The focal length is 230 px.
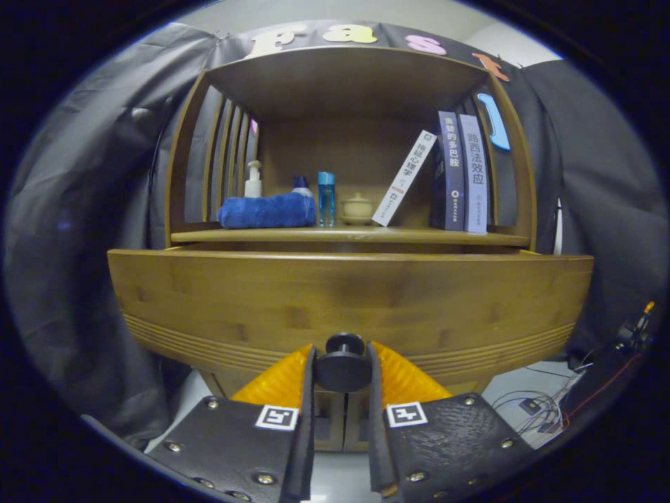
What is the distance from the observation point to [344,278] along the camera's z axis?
0.152 metres

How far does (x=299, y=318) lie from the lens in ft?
0.524

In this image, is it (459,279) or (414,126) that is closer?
(459,279)

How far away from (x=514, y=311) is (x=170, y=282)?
307 millimetres

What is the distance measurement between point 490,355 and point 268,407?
7.68 inches

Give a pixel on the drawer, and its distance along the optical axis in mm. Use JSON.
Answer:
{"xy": [351, 300], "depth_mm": 154}

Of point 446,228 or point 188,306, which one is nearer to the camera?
point 188,306

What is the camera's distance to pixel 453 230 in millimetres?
330

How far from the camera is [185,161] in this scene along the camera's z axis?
0.942ft

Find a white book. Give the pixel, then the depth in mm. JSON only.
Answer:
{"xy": [405, 178], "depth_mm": 418}

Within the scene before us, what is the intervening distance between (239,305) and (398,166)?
58.4cm

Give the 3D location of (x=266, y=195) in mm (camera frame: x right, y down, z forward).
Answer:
(-192, -180, 608)

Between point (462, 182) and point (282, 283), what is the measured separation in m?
0.357

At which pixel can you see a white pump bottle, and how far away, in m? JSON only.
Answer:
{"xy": [252, 180], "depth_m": 0.511}

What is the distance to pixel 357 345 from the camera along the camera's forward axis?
0.149 m

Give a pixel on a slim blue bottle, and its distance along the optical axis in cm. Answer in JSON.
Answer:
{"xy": [326, 198], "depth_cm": 52.1}

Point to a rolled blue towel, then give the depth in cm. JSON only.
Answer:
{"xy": [268, 211], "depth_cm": 36.4}

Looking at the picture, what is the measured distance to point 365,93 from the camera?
0.419 m

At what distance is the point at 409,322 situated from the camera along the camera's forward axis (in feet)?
0.500

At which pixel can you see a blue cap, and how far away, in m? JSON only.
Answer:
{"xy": [301, 183], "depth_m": 0.548}

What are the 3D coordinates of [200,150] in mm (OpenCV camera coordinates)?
(-451, -392, 598)

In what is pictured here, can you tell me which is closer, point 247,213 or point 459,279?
point 459,279

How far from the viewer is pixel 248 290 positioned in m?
0.160
